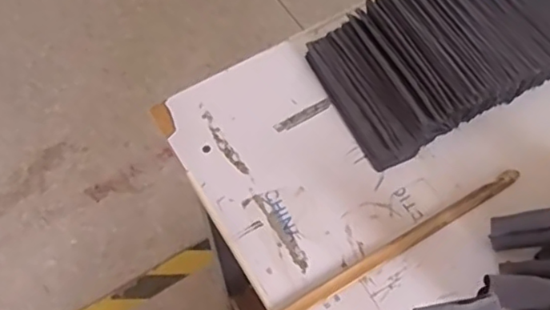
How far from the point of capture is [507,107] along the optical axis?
1.960 feet

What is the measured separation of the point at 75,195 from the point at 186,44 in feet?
1.672

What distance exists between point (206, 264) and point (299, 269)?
818mm

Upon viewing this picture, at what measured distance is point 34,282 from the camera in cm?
133.2

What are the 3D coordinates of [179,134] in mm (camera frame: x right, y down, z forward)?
(-94, -21, 585)

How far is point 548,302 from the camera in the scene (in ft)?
1.492

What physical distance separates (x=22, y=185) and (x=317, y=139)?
1033mm

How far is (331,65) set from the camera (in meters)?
0.611

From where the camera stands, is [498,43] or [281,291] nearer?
[281,291]

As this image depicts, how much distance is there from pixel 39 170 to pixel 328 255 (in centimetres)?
112.6

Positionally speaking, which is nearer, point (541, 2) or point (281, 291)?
point (281, 291)

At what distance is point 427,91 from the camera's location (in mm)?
561

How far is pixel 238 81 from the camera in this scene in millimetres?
612

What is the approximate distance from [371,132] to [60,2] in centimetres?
144.1

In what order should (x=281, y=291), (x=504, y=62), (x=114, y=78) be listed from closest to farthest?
(x=281, y=291) → (x=504, y=62) → (x=114, y=78)

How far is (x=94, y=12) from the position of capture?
1702mm

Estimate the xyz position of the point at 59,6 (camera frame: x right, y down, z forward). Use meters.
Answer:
(-0.628, -0.435, 1.741)

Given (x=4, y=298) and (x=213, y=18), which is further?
(x=213, y=18)

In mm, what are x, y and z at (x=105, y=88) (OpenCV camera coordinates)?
(-452, -177, 1587)

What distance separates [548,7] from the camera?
0.594 m

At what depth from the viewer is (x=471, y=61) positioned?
1.851 ft

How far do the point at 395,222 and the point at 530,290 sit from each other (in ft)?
0.419

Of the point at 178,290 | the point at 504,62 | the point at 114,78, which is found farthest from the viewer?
the point at 114,78
